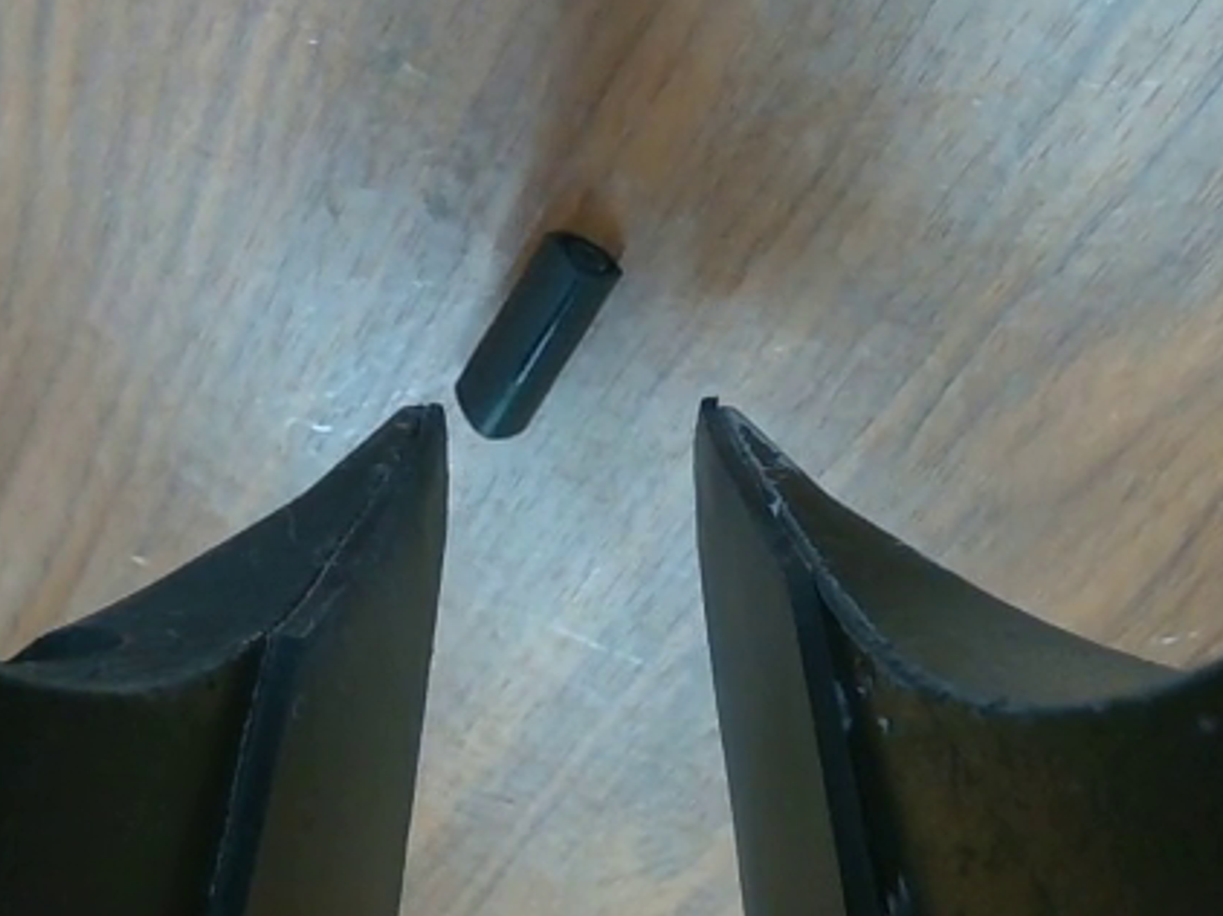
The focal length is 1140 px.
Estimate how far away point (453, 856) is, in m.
0.218
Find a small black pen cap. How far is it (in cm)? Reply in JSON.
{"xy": [540, 331], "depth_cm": 16.1}
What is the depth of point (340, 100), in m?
0.159
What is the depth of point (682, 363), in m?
0.171
